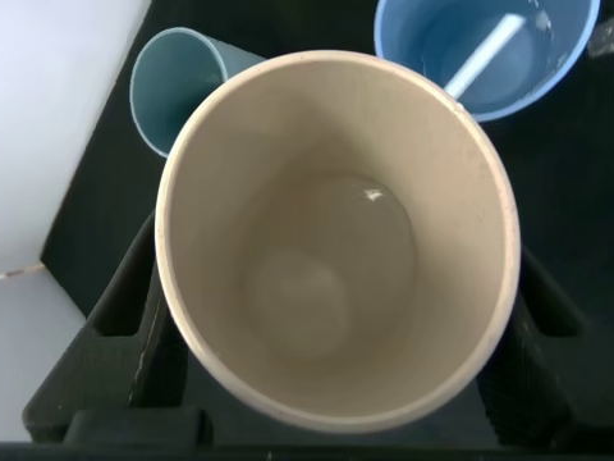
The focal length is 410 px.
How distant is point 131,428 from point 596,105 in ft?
0.896

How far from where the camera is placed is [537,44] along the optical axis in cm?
23.8

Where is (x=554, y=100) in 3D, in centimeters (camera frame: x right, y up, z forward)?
(14.1, 7.4, 24.2)

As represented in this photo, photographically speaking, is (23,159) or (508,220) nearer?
(508,220)

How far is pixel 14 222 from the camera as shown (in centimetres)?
41.4

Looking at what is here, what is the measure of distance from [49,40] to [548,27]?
35.4cm

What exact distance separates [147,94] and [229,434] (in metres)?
0.318

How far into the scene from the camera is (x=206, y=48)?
0.785 ft

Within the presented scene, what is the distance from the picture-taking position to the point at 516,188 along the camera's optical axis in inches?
10.16

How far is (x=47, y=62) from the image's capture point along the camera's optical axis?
1.075ft

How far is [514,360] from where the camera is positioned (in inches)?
3.20

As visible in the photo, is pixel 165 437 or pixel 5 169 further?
pixel 5 169

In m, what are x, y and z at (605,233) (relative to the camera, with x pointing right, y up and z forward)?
(0.169, -0.002, 0.243)

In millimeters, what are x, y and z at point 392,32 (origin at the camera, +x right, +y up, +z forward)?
(39, 91, 193)

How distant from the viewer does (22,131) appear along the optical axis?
0.353 metres

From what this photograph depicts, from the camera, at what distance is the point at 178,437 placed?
60 millimetres

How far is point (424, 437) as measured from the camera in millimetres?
312

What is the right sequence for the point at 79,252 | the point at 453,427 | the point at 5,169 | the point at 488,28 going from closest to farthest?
the point at 488,28, the point at 453,427, the point at 5,169, the point at 79,252

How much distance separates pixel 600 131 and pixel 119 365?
268mm

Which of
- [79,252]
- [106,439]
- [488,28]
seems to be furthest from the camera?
[79,252]

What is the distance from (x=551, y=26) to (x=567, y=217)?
10.7 centimetres

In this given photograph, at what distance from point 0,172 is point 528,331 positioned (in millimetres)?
437
